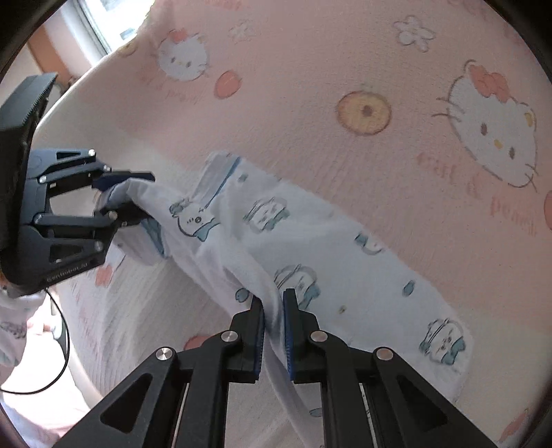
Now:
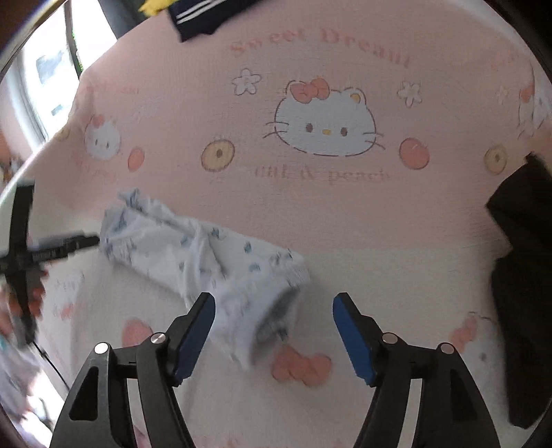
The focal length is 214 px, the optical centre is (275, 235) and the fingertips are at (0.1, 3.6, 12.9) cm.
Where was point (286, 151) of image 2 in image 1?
[457, 147]
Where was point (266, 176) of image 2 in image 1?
[431, 172]
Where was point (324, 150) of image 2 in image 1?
[492, 166]
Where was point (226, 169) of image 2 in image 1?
[376, 137]
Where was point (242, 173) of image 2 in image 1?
[399, 152]
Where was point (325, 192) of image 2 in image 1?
[486, 223]
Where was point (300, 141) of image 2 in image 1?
[473, 142]
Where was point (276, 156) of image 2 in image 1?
[445, 148]
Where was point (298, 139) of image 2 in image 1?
[471, 137]
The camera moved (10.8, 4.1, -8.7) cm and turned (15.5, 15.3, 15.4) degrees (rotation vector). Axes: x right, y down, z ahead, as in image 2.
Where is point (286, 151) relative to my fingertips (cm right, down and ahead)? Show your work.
In image 1: (457, 147)
Lens distortion: too large to triangulate
Depth by eye ≈ 31.2 cm
Right of the camera ≈ 1.7 cm
Down from the camera ≈ -13.1 cm
Offset = (right, down, depth) − fingertips = (1.7, -13.1, 31.2) − (0.1, 3.6, 12.9) = (1.6, -16.7, 18.3) cm
Would the fingertips close on that exact spot? no
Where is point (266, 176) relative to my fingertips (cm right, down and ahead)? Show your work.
In image 1: (431, 172)
Lens distortion: too large to triangulate
Depth by eye ≈ 29.8 cm
Right of the camera ≈ -1.3 cm
Down from the camera ≈ -8.4 cm
Offset = (right, down, depth) − fingertips = (-1.3, -8.4, 29.8) − (0.1, 3.6, 12.9) = (-1.4, -12.0, 16.9) cm
Would the fingertips close on that exact spot? no
